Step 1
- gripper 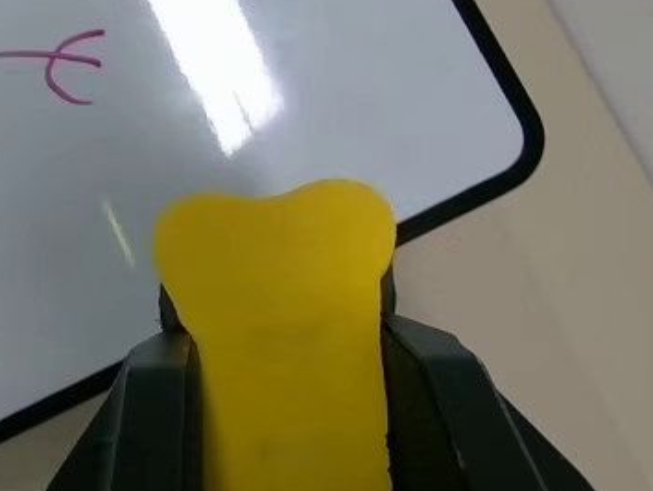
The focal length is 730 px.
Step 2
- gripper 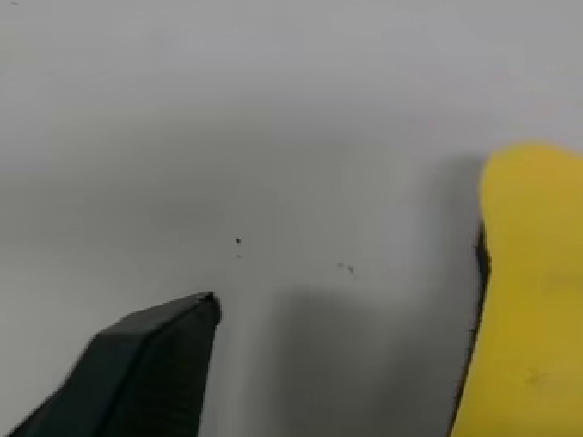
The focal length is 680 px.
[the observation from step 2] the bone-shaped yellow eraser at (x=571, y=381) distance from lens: 8.7 centimetres.
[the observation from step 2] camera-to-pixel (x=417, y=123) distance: 12.5 centimetres.
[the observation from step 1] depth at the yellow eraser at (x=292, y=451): 8.3 centimetres.
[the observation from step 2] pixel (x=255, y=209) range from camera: 12.7 centimetres.
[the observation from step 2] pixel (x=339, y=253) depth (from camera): 12.1 centimetres.
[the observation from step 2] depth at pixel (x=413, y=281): 11.6 centimetres.
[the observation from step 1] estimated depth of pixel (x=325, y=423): 8.4 centimetres.
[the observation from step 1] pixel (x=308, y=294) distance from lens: 9.4 centimetres.
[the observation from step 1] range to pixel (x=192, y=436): 7.2 centimetres.
